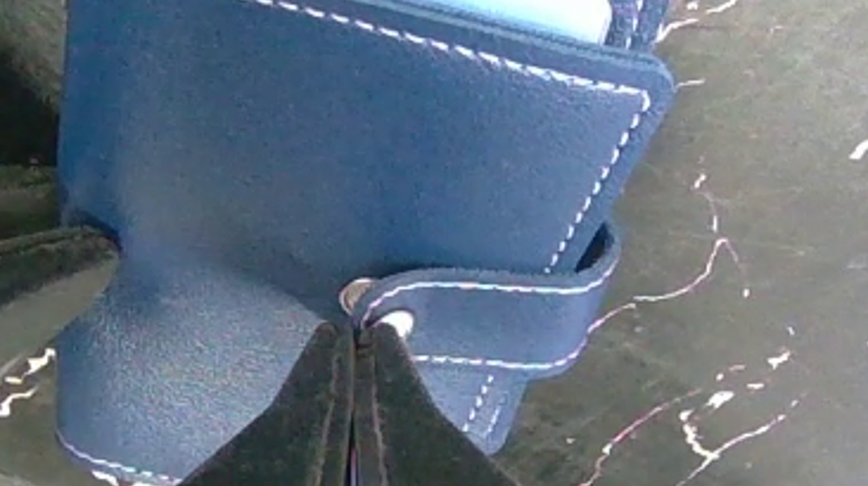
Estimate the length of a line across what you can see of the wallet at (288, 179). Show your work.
Physical size ~ 7.7 cm
Edge pixels: (60, 168), (616, 197)
Size in the image = sqrt((616 - 60)**2 + (197 - 168)**2) = 557 px
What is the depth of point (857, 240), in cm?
16.5
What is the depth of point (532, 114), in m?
0.13
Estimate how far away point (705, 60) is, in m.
0.14
